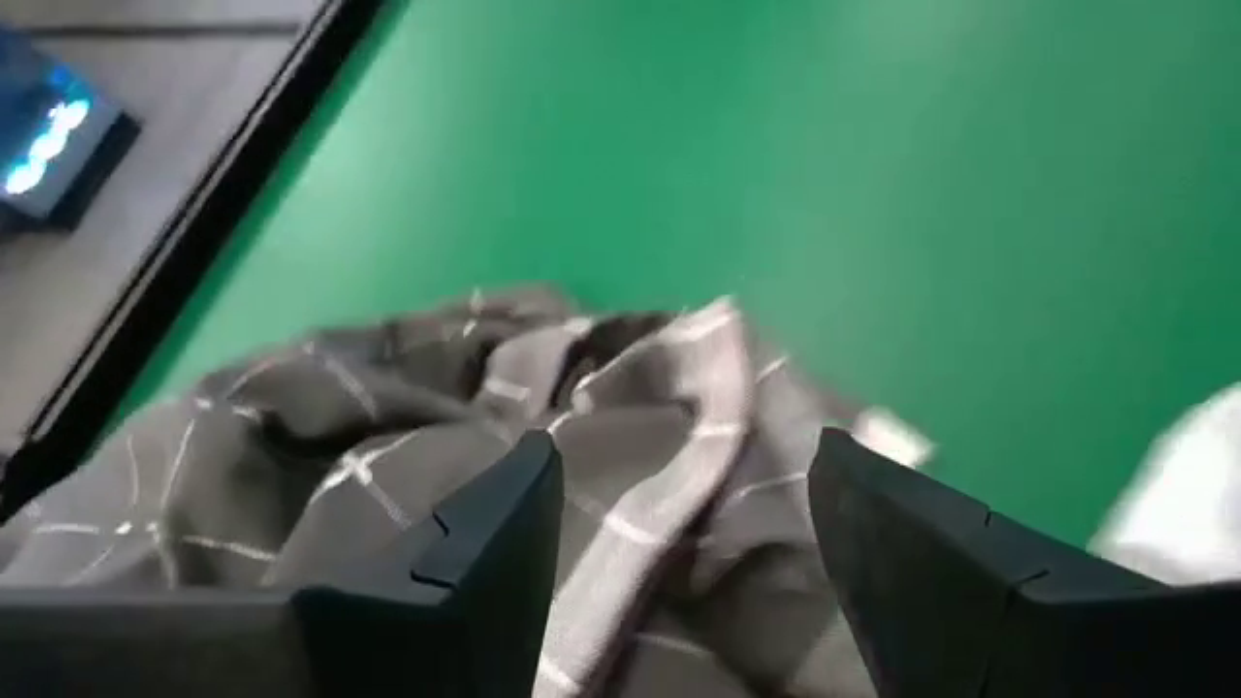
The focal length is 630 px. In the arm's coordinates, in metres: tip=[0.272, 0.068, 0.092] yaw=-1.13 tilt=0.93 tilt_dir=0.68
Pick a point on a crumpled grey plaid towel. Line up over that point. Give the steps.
Crumpled grey plaid towel: at (485, 406)
Where the gripper would land: (732, 537)
Offset right in the picture ~ -0.073 m
Offset up in the picture ~ 0.047 m
Picture right, in the arm's axes = (cos(yaw), sin(yaw)) = (cos(-1.13), sin(-1.13)) = (0.427, -0.904)
Picture up, in the arm's axes = (-sin(yaw), cos(yaw)) = (0.904, 0.427)
Move = offset right * picture right + offset up * picture up = -0.073 * (0.427, -0.904) + 0.047 * (0.904, 0.427) = (0.011, 0.086) m
New position = tip + move = (0.272, 0.068) + (0.011, 0.086) = (0.283, 0.154) m
Distance to move = sqrt(0.011**2 + 0.086**2) = 0.087 m
Already lined up (within 0.02 m)? 0.087 >= 0.02, so no
